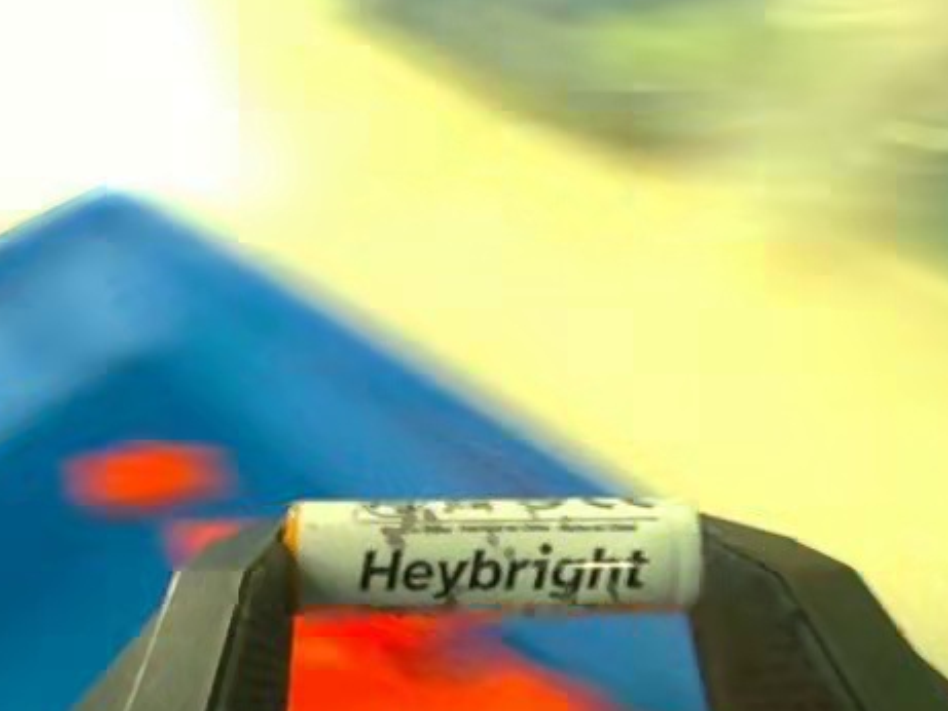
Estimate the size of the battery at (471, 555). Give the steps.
Physical size ~ 4.4 cm
Opposite edges: (297, 558), (700, 552)
Apparent size = sqrt((700 - 297)**2 + (558 - 552)**2) = 403 px
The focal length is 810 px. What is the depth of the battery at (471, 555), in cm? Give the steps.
Depth = focal length * physical size / apparent size = 810 * 4.4 / 403 = 8.8 cm
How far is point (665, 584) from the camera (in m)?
0.089
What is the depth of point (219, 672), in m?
0.066
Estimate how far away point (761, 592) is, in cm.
7.6
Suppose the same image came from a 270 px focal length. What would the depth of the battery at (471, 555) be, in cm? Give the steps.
Depth = focal length * physical size / apparent size = 270 * 4.4 / 403 = 2.9 cm
